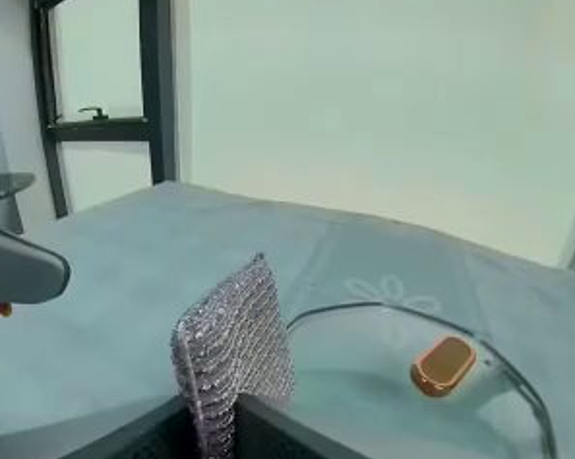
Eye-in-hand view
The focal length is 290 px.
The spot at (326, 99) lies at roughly 39.3 in from the camera.
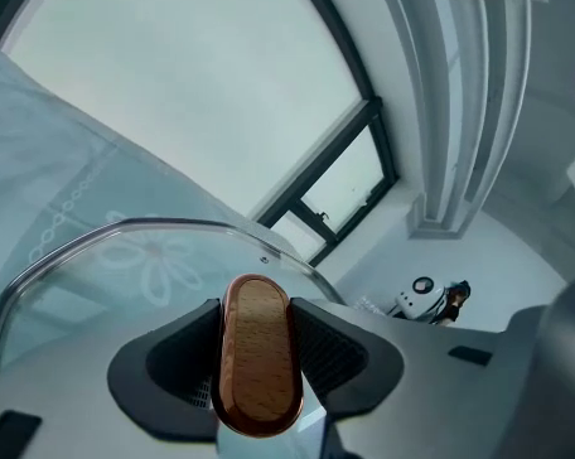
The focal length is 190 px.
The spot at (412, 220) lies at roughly 78.6 in from the camera.
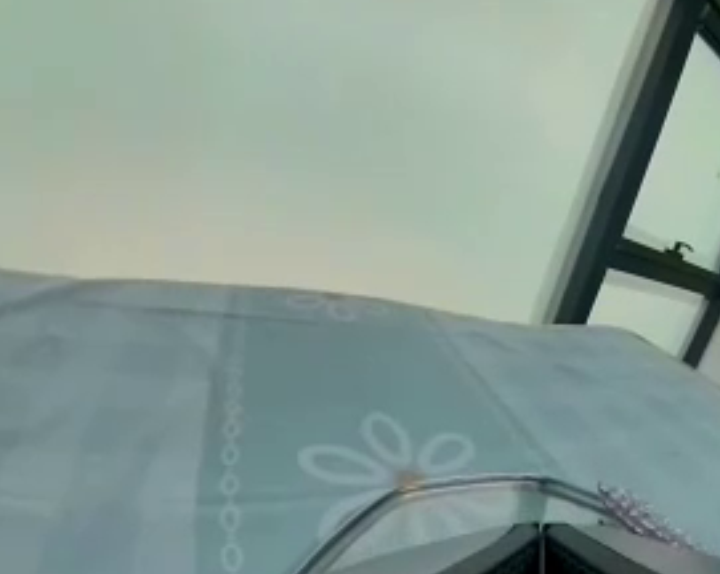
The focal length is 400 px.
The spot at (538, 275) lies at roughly 42.7 in from the camera.
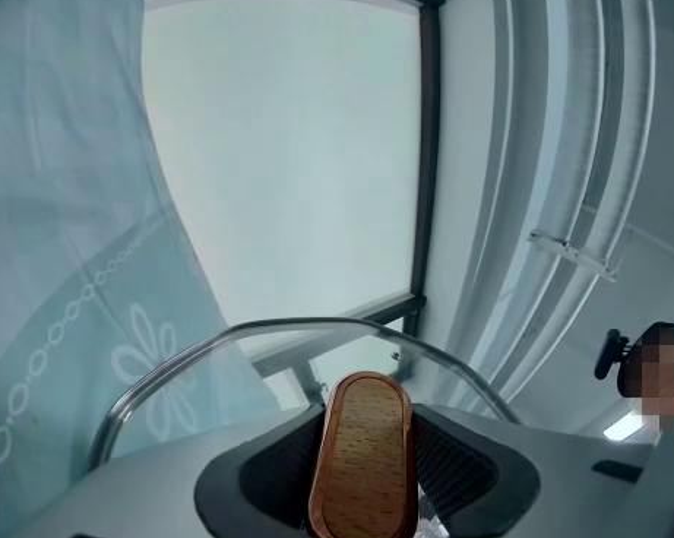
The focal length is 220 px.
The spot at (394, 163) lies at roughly 39.4 in from the camera.
